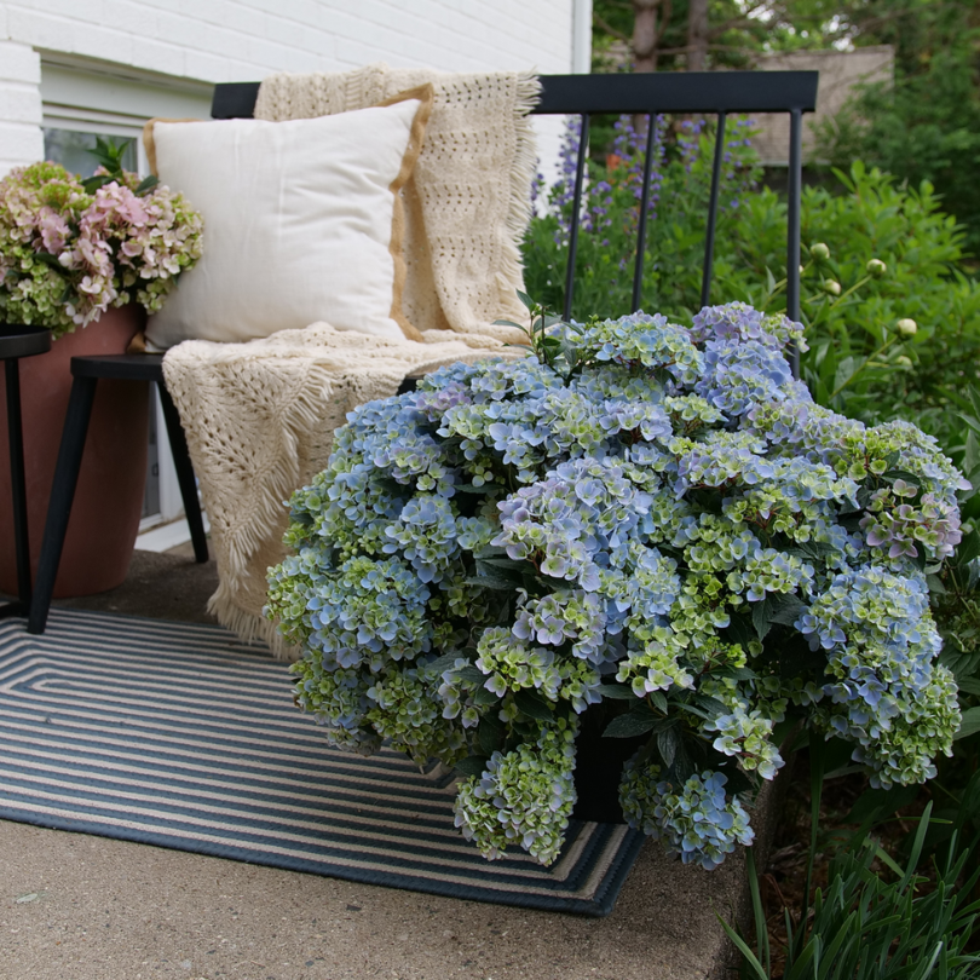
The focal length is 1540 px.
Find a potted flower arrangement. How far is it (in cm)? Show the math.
Pixel: (621, 580)
Edges: (272, 584), (955, 546)
Apparent size = sqrt((955 - 272)**2 + (584 - 546)**2) = 684 px
True size ~ 79.7 cm
Distance from the camera = focal length * true size / apparent size = 1540 * 79.7 / 684 = 179.4 cm
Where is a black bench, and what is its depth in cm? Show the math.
Pixel: (554, 102)
Edges: (58, 465), (814, 71)
Apparent size = sqrt((814 - 58)**2 + (465 - 71)**2) = 853 px
True size ~ 145.7 cm
Distance from the camera = focal length * true size / apparent size = 1540 * 145.7 / 853 = 263.0 cm
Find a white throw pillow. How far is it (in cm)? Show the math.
Pixel: (292, 222)
Edges: (147, 328), (420, 147)
Apparent size = sqrt((420 - 147)**2 + (328 - 147)**2) = 328 px
True size ~ 56.1 cm
Distance from the camera = focal length * true size / apparent size = 1540 * 56.1 / 328 = 263.4 cm
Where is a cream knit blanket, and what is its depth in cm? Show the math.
Pixel: (343, 370)
Edges: (212, 612), (512, 75)
Apparent size = sqrt((512 - 212)**2 + (612 - 75)**2) = 615 px
True size ~ 99.3 cm
Distance from the camera = focal length * true size / apparent size = 1540 * 99.3 / 615 = 248.7 cm
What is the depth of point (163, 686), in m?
2.324
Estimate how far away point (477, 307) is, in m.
2.762
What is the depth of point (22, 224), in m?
2.448
